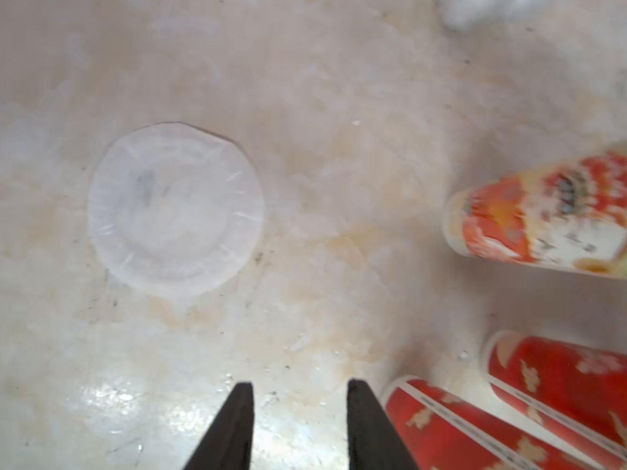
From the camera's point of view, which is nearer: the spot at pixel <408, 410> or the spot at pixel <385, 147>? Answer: spot at pixel <408, 410>
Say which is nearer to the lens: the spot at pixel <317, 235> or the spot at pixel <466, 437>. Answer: spot at pixel <466, 437>
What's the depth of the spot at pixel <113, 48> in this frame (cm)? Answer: 21.4
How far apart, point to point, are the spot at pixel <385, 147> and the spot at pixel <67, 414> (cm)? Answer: 30.2
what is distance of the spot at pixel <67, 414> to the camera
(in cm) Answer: 20.3
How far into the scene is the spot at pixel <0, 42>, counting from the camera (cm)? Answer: 19.4
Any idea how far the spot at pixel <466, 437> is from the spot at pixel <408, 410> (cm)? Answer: 5.2
